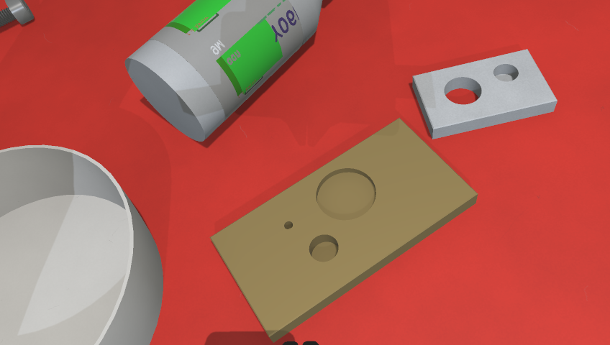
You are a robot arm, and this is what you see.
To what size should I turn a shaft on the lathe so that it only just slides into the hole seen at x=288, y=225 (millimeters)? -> 4 millimetres.
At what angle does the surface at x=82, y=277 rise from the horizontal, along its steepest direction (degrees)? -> 0 deg.
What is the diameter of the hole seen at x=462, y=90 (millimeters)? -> 19 millimetres.
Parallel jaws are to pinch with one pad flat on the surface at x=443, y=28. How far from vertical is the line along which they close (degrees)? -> 0 deg.
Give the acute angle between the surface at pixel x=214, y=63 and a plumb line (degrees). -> 40 deg.
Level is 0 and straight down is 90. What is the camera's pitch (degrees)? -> 56 deg.
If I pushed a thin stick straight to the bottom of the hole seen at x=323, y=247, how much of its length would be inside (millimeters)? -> 8 millimetres.
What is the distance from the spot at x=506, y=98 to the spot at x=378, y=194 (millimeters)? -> 84 millimetres.
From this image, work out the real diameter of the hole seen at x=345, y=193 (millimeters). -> 29 millimetres.
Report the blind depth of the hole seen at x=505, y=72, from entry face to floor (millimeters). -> 8 millimetres.
